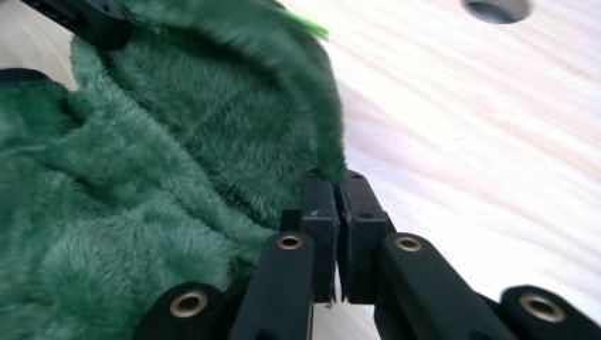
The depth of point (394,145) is 18.0 centimeters.
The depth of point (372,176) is 17.2 centimeters.
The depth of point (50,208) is 13.1 centimeters.
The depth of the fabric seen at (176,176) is 12.5 centimeters.
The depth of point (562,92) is 19.3 centimeters.
